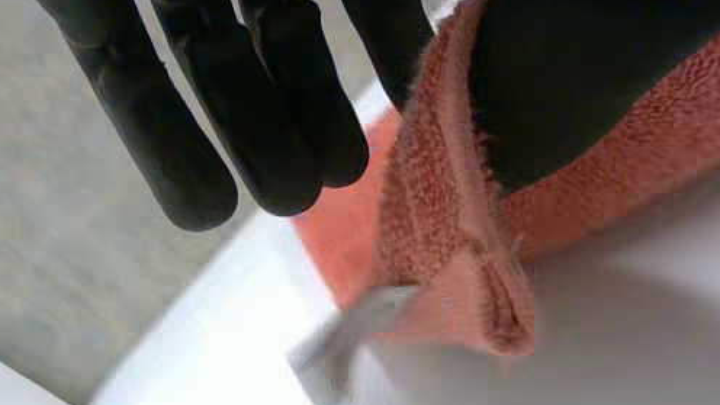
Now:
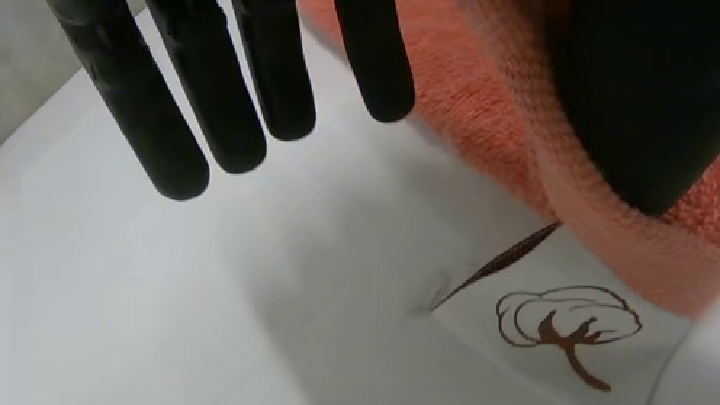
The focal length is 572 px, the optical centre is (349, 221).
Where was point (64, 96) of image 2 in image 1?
[167, 322]
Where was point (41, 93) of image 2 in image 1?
[147, 319]
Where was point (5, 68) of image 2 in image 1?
[111, 299]
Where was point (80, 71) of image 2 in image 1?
[185, 292]
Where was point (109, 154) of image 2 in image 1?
out of view
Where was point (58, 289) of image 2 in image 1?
out of view
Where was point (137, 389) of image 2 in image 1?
out of view
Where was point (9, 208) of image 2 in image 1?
out of view
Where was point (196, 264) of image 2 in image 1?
out of view
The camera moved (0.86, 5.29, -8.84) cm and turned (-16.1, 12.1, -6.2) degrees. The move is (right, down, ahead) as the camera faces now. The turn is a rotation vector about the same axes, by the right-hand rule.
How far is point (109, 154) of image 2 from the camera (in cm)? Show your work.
Same point in image 1: out of view, so can't triangulate
Depth ≈ 41.1 cm
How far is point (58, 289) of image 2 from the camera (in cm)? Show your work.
Same point in image 1: out of view, so can't triangulate
Depth ≈ 32.6 cm
